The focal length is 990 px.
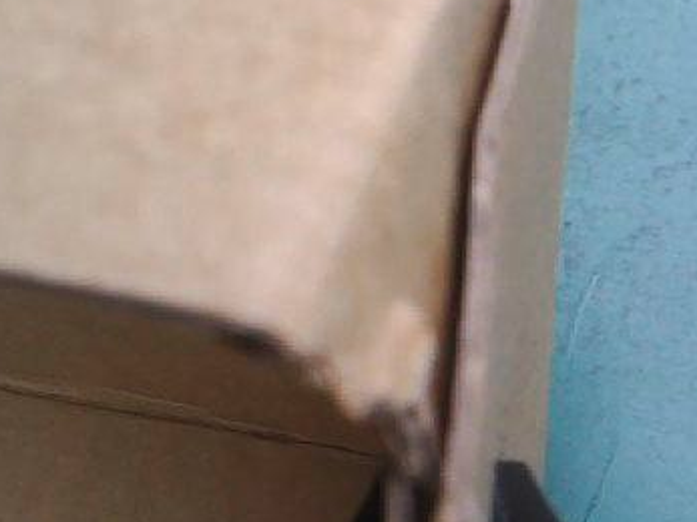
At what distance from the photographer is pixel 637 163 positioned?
0.296 metres

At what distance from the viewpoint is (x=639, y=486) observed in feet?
0.883

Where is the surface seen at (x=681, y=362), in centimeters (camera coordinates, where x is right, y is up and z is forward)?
(9.5, -2.9, 27.6)

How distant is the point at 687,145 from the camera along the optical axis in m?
0.294

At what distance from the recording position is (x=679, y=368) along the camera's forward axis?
276mm

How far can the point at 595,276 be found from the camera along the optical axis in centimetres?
28.9

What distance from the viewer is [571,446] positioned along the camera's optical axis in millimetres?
277

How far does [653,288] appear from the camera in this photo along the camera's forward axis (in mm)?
284

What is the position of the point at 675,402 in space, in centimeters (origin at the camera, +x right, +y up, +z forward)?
(9.2, -4.0, 27.3)

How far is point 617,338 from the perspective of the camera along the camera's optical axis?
0.282 meters

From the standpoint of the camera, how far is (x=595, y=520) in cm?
26.9

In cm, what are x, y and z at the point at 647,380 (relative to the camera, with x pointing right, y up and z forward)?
(8.5, -3.4, 27.7)
